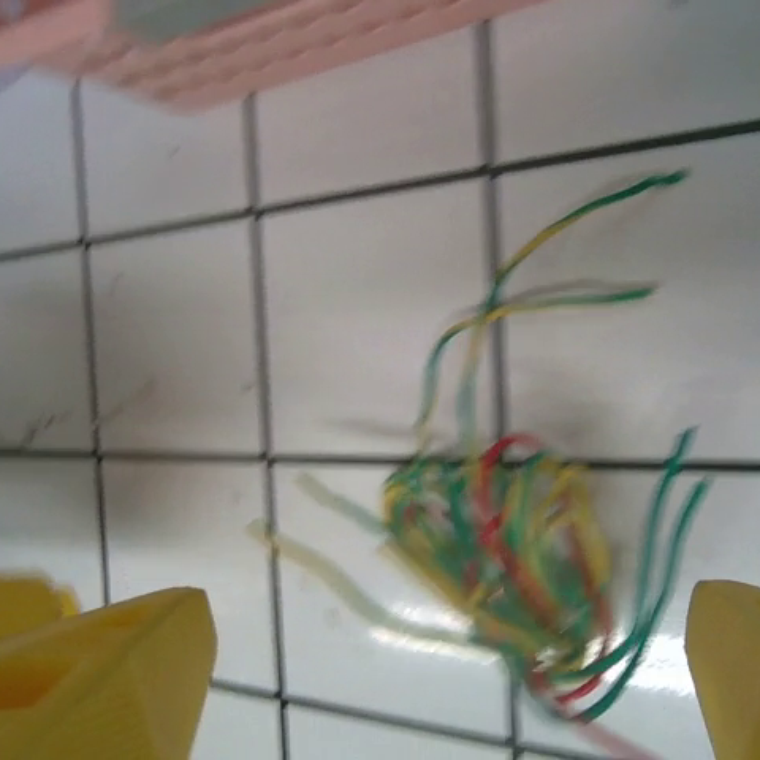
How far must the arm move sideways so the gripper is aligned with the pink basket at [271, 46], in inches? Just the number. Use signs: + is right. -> -2.3
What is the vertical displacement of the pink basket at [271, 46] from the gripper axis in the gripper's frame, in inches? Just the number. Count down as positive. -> -3.2
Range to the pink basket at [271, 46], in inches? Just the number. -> 8.2
